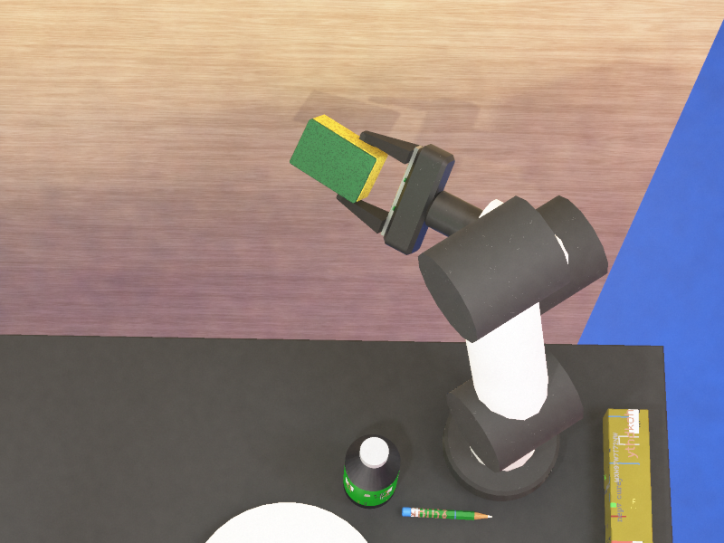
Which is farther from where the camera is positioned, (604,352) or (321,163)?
(604,352)

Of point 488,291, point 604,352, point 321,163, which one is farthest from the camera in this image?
point 604,352

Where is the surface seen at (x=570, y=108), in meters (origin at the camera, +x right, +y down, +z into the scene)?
(0.234, -0.183, 2.169)

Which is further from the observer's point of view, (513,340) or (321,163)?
(321,163)

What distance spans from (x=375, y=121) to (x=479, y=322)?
507 mm

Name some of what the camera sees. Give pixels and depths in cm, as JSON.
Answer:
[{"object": "pencil", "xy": [442, 513], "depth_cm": 212.1}, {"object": "sponge", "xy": [338, 158], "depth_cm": 205.2}]

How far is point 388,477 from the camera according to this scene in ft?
6.679

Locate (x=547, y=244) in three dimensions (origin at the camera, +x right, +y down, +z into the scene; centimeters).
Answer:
(17.0, -2.4, 176.6)

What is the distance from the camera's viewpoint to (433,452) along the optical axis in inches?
84.81

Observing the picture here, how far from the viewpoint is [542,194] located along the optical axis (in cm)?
241.1

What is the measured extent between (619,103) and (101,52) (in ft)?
1.888

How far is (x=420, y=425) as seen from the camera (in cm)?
216.4

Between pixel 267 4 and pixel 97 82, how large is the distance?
27.0 cm

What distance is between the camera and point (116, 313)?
2.866m

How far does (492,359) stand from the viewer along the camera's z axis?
186.7cm

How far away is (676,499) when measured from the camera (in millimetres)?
3008

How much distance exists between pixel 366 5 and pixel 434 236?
65.6cm

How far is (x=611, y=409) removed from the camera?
6.999 ft
